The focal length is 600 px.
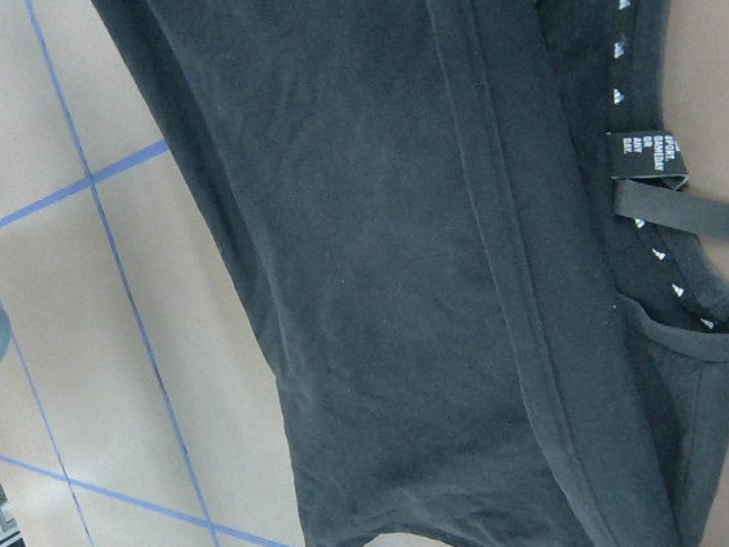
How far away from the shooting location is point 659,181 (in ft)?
0.892

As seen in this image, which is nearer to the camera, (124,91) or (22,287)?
(124,91)

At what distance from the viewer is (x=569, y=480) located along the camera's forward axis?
324 millimetres

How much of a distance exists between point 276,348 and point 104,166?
0.266 meters

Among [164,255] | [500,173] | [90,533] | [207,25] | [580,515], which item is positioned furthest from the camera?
[90,533]

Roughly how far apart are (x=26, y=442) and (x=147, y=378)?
0.513 meters

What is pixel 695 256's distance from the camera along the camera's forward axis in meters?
0.270

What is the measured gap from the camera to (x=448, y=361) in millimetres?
380

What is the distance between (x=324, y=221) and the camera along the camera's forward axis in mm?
416

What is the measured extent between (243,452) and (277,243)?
243 mm

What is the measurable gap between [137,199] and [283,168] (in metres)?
0.217

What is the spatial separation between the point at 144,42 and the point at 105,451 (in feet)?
1.862

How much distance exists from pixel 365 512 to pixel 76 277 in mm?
457

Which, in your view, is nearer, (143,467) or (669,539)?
(669,539)

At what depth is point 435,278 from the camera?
14.56 inches

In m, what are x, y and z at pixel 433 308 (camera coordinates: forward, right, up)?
(0.377, 0.043, -0.022)

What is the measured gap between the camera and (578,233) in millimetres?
296

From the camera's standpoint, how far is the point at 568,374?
1.027 ft

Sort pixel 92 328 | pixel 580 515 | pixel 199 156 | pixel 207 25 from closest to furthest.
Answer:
pixel 580 515, pixel 207 25, pixel 199 156, pixel 92 328

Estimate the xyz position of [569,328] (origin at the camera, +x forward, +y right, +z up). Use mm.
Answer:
(309, 106, -28)

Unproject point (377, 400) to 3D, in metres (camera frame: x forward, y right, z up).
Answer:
(0.429, 0.009, -0.091)

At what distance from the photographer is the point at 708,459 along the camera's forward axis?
29.2 cm

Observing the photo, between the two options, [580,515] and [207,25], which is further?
[207,25]
